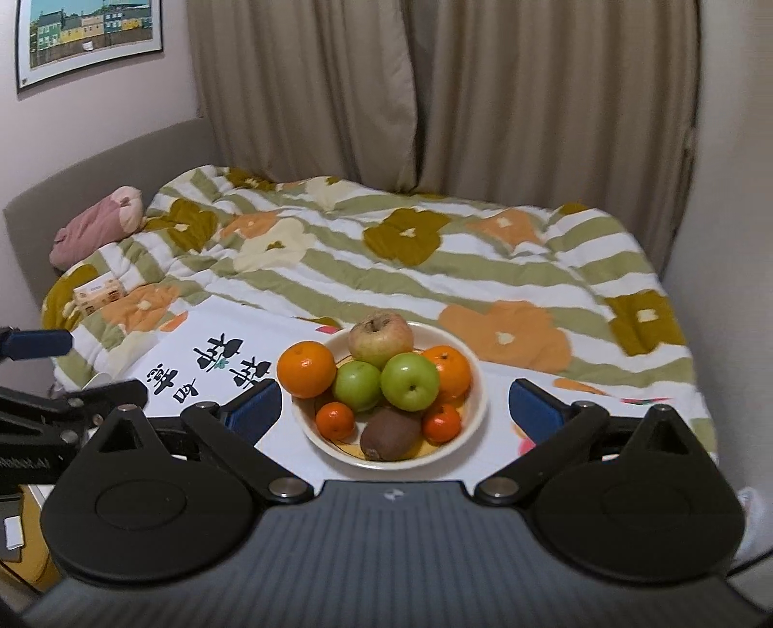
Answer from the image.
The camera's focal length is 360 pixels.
Is `depth(the pink plush toy) - depth(the brown kiwi)` negative or positive?
Answer:
positive
Along the camera's left-right direction, which way would the brown kiwi have to move to get closer to the pink plush toy: right or left?
Answer:
left
Which way, right or left, should you tell someone standing in front of the camera and facing it to turn so the pink plush toy is straight ahead?
Answer:
right
